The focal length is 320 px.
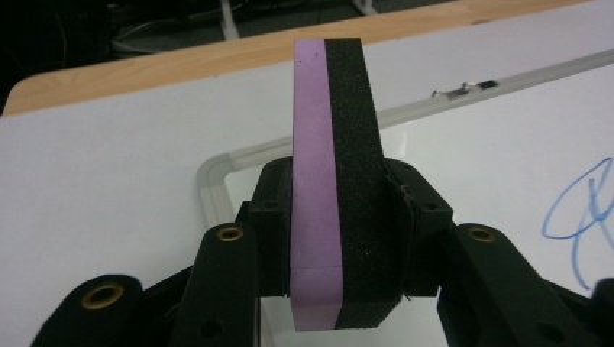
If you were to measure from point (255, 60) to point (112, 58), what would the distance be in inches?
53.42

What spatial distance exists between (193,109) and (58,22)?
3.839ft

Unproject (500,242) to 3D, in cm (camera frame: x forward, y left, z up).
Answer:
(6.5, -4.0, -1.4)

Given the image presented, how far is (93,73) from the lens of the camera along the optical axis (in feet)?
1.10

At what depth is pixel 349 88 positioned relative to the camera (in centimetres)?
10.2

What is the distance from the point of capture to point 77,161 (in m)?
0.23

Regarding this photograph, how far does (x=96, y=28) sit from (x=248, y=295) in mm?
1716

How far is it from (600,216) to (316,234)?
21.6 cm

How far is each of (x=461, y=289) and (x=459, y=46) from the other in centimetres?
34.0

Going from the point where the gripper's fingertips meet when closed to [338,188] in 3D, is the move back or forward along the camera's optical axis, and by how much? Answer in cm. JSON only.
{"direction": "back", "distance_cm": 3.0}

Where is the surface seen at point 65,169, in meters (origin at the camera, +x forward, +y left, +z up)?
(0.227, 0.175, 0.003)

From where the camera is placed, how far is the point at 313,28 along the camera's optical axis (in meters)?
0.40

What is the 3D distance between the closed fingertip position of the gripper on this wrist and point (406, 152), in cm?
13.0

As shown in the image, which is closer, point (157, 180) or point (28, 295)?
point (28, 295)

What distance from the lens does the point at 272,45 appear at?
36.9cm

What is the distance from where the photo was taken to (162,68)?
0.34 m

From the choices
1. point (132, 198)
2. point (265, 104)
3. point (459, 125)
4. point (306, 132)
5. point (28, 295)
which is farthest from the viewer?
point (265, 104)

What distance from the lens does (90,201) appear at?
20.9 cm

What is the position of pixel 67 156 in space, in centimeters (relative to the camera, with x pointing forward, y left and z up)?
(23.5, 18.0, 1.3)

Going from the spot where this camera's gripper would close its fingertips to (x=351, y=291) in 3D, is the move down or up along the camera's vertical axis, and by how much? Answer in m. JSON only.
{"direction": "down", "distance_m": 0.019}

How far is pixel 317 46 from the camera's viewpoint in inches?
4.57

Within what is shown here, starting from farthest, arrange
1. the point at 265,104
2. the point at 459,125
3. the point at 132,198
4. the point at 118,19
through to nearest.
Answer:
the point at 118,19, the point at 265,104, the point at 459,125, the point at 132,198

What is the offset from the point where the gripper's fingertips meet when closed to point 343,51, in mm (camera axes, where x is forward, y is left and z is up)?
(0, -4, 52)

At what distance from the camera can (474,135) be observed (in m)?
0.24

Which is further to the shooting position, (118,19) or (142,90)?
(118,19)

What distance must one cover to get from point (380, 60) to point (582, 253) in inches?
8.96

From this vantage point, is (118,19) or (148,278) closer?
(148,278)
